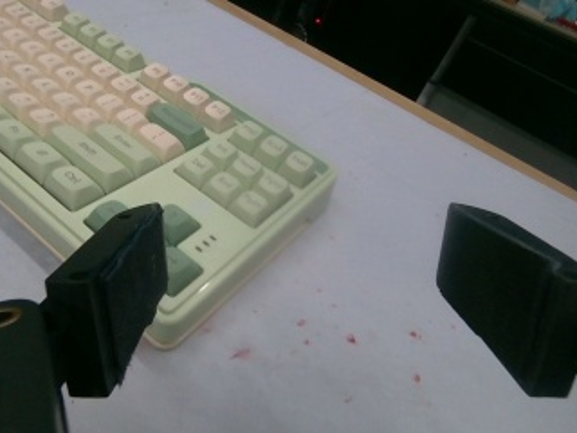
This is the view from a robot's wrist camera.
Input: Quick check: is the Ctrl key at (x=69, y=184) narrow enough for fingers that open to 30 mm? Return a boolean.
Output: True
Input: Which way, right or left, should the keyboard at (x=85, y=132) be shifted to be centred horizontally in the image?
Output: Right.
